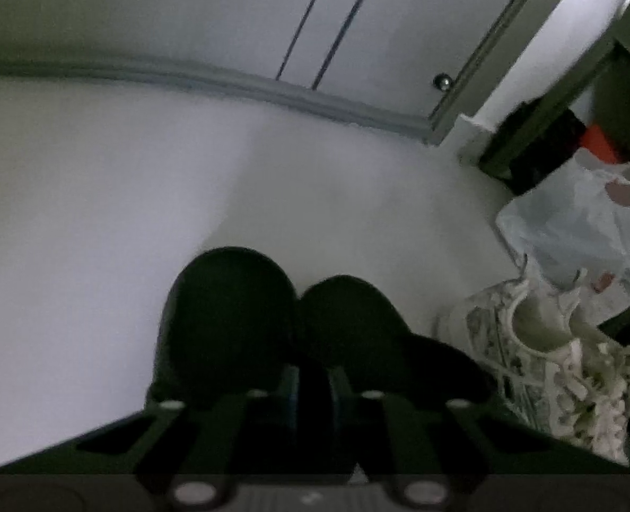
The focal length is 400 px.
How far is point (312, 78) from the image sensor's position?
519 mm

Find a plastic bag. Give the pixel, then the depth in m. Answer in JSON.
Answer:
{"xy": [585, 223], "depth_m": 0.453}

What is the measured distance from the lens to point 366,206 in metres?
0.457

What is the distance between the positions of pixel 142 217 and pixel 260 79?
28.1cm

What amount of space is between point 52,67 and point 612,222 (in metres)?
0.759

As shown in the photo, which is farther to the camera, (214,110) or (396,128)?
(396,128)

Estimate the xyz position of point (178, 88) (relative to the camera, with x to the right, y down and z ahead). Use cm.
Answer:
(-17.3, -21.7, 45.3)

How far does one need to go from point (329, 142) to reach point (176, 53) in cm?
23.6

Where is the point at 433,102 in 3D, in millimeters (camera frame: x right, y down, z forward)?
(193, -253, 593)

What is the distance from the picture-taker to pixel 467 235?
521 millimetres

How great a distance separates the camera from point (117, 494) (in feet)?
0.179

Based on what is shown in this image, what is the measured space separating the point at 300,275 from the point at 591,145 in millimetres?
618

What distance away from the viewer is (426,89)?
0.569 meters

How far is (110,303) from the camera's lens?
25.8cm

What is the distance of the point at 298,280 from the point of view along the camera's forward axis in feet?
1.128

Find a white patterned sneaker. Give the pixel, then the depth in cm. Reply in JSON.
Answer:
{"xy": [548, 356], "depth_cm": 27.3}

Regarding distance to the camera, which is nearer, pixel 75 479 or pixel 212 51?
pixel 75 479

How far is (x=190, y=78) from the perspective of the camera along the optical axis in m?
0.447

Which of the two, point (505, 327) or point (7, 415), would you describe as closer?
point (7, 415)
